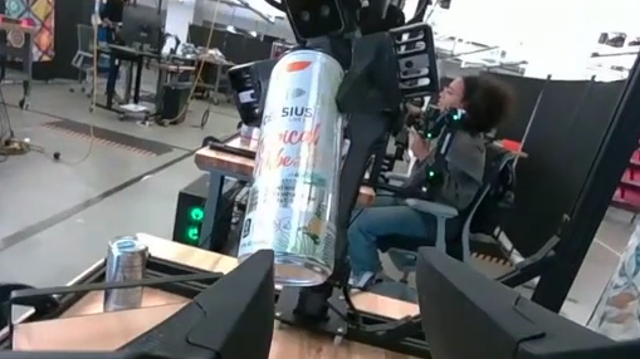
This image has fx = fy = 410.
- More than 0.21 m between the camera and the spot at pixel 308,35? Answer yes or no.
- Yes
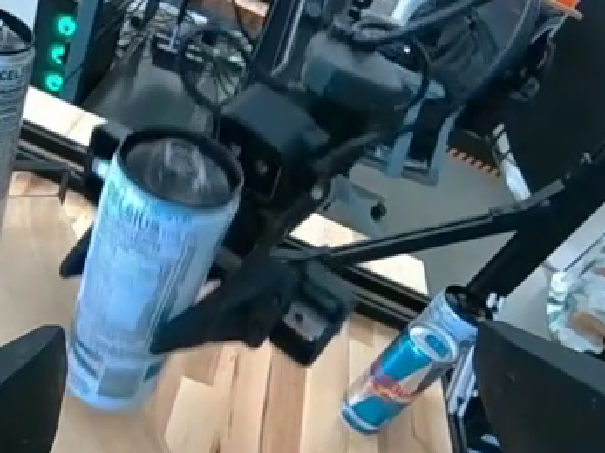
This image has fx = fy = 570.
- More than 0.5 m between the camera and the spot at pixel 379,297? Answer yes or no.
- Yes
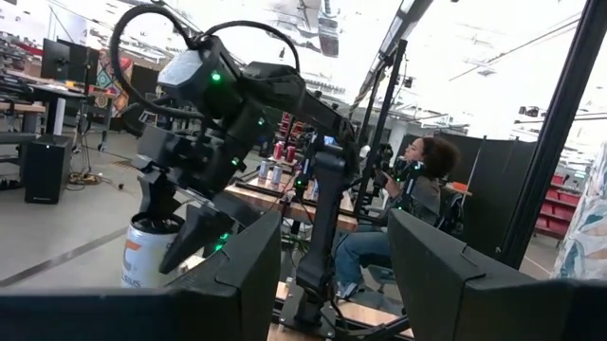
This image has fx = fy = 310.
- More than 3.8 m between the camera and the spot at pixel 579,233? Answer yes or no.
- No
